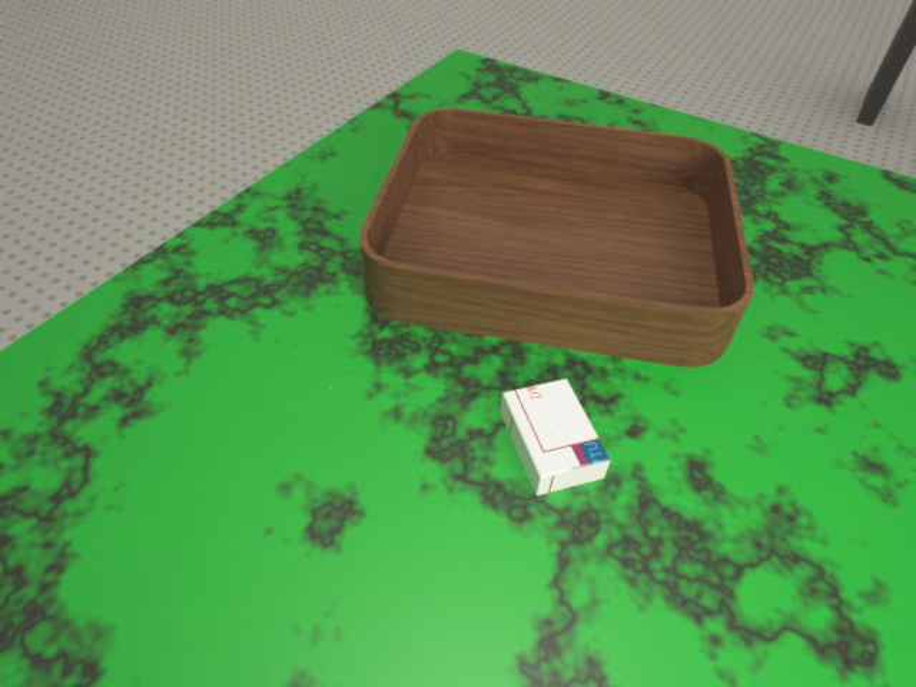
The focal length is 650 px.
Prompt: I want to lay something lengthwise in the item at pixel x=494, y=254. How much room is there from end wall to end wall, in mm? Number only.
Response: 211

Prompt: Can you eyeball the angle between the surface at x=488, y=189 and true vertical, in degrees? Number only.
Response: 90

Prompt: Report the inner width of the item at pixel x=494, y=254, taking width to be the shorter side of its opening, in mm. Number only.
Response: 176

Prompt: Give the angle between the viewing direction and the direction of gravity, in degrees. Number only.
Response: 43

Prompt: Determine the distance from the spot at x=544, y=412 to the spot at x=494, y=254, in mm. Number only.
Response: 139

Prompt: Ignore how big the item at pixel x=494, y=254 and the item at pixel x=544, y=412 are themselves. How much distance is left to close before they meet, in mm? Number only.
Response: 37

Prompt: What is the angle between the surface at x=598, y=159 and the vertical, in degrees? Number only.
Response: 0

